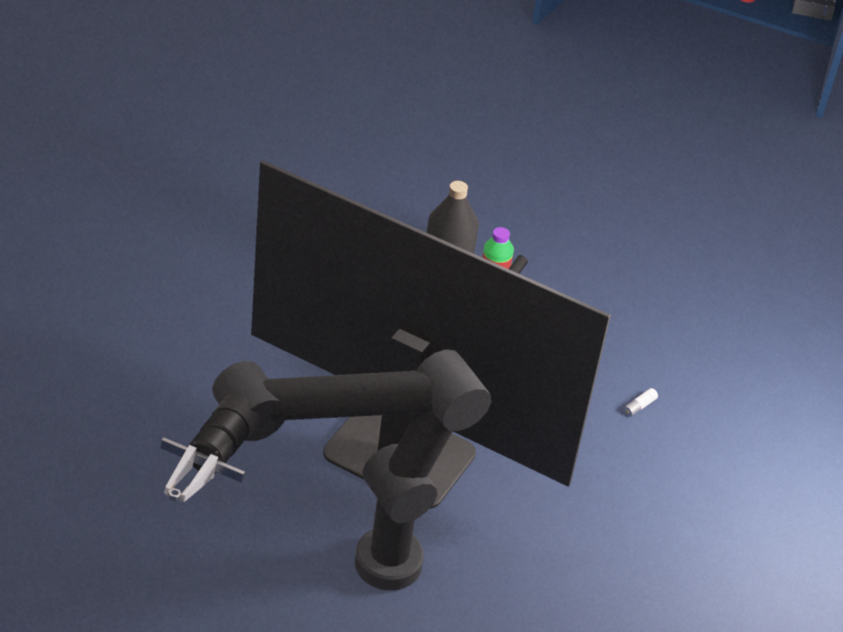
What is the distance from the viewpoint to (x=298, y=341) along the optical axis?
297.3cm

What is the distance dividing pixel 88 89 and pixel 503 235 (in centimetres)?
96.7

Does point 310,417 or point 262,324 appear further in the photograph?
point 262,324

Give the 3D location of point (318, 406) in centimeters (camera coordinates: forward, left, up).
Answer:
(261.3, 15.0, -13.2)

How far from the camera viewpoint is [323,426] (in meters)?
3.044

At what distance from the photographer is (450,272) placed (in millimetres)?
2703

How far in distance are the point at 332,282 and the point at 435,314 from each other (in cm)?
18.7

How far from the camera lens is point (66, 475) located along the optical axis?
2.908 m

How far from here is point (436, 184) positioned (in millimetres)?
3549

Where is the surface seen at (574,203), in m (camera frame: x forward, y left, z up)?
(3.551, -0.302, 0.223)

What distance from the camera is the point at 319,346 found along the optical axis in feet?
9.691

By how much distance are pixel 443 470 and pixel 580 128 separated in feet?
3.380

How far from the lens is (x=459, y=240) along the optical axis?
3.081m

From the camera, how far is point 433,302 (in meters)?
2.759

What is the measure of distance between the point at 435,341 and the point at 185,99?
1.106 metres

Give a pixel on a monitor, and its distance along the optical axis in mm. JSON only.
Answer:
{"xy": [414, 307], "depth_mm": 2787}

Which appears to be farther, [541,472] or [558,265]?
[558,265]

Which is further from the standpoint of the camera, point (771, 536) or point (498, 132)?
point (498, 132)
